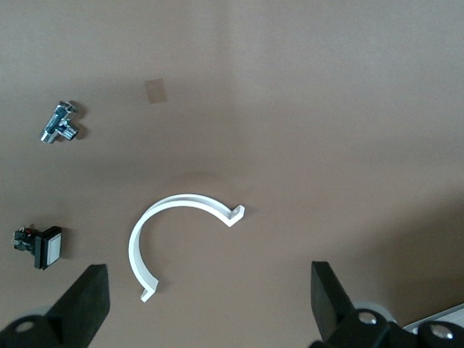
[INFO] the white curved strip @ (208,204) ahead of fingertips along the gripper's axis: 11.4in
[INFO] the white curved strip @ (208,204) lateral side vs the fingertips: left
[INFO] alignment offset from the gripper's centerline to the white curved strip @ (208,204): left 0.9in, down 2.0in
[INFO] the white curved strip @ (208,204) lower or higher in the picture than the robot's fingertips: higher
